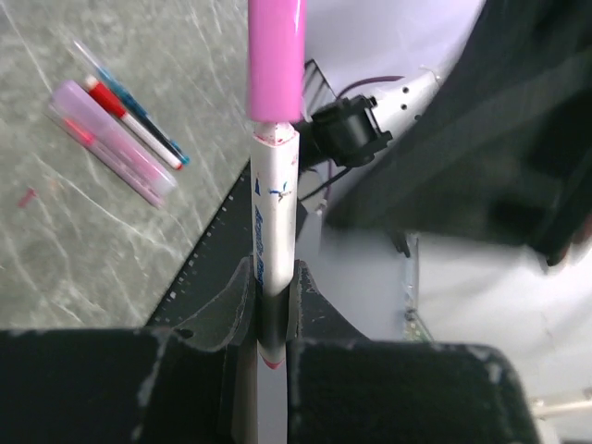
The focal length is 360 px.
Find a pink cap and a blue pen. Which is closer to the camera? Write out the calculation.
Pink cap: pixel (276, 20), depth ≈ 7.3 cm
Blue pen: pixel (105, 76), depth ≈ 32.8 cm
Depths: 7.3 < 32.8
Answer: pink cap
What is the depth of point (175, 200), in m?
0.363
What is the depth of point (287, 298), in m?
0.100
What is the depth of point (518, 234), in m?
0.127
